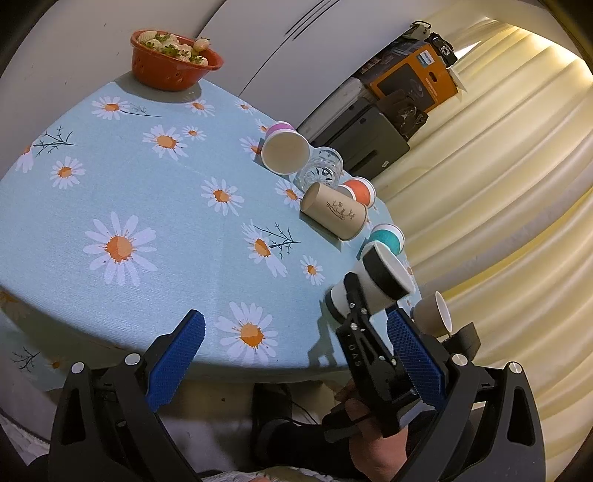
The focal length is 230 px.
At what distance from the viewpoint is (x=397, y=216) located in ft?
4.04

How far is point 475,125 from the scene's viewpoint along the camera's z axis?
87.5 cm

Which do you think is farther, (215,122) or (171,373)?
(215,122)

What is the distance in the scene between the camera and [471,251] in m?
0.79

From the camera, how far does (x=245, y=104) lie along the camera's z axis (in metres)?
0.42

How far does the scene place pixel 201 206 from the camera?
220 mm

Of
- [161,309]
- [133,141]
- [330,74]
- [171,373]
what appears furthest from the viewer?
[330,74]

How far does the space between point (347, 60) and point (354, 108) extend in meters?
0.41

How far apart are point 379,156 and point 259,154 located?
3.687 feet

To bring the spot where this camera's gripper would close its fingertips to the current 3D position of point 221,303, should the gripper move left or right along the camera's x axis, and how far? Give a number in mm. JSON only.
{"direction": "left", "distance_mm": 65}

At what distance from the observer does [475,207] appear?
2.763 ft

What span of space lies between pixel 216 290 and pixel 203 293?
13 mm

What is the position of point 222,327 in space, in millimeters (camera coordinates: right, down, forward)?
(-61, 65, 173)

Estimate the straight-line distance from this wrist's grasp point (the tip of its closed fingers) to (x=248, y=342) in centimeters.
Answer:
8.1

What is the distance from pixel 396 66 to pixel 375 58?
29.2cm

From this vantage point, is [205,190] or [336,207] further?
[336,207]

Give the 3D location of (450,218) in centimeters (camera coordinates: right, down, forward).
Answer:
(75.4, -14.9, 94.3)

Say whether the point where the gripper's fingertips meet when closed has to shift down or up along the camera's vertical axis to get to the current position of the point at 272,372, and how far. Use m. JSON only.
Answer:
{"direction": "down", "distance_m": 0.082}

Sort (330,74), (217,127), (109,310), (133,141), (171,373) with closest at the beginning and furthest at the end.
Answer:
(171,373)
(109,310)
(133,141)
(217,127)
(330,74)

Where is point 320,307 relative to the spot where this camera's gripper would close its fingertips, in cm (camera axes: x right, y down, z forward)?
(2.7, 3.6, 13.6)

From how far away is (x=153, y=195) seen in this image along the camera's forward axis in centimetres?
18.4

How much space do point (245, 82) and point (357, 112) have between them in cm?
77.7

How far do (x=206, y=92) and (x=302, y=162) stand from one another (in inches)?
9.81

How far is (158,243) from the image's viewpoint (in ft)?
0.56

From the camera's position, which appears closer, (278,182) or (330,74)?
(278,182)

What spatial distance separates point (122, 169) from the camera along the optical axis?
168 mm

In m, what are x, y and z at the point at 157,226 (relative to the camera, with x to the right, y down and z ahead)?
(-0.124, -0.019, 0.175)
